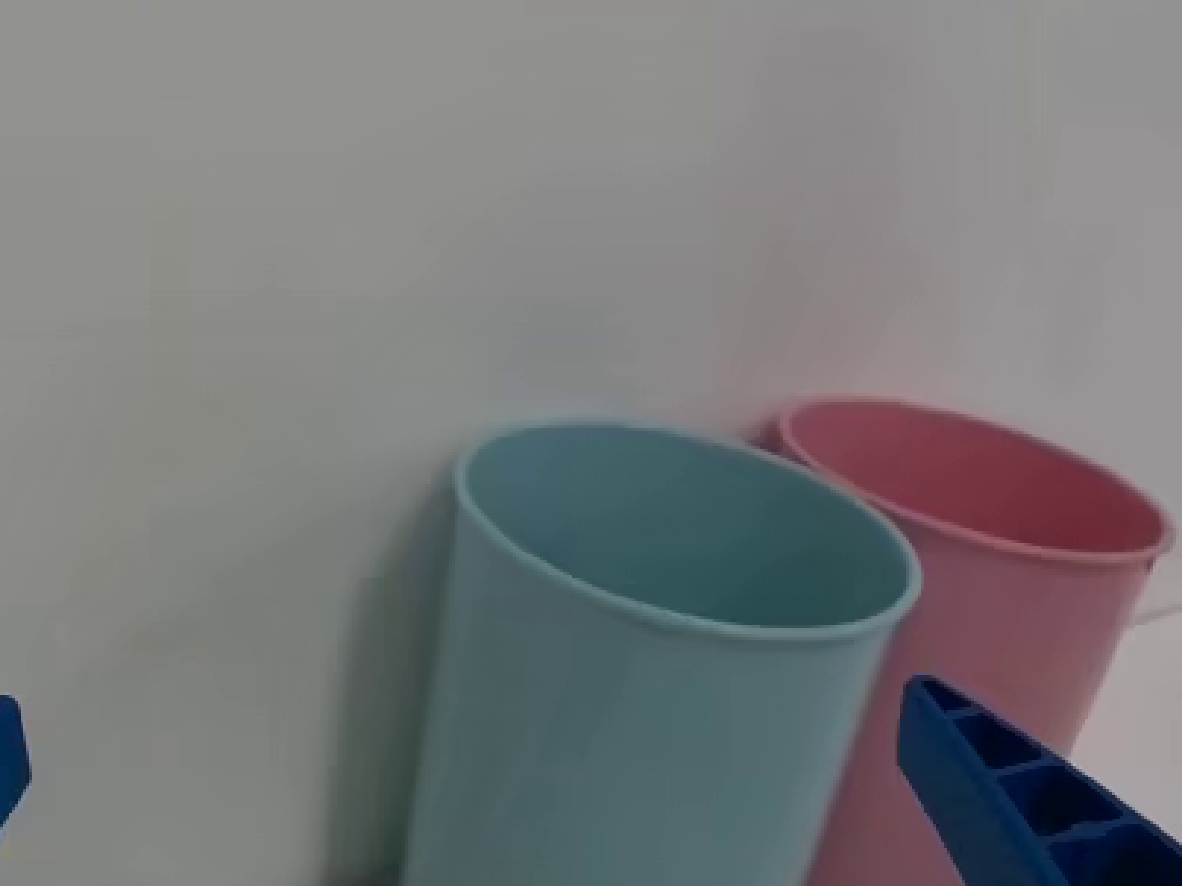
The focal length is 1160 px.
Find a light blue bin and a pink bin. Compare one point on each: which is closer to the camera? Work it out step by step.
Light blue bin: at (640, 714), depth: about 35.0 cm
Pink bin: at (1028, 576), depth: about 43.4 cm
Compare the depths: 35.0 < 43.4
Closer to the camera: light blue bin
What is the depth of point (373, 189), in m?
0.396
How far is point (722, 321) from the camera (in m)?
0.507
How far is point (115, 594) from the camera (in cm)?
39.6
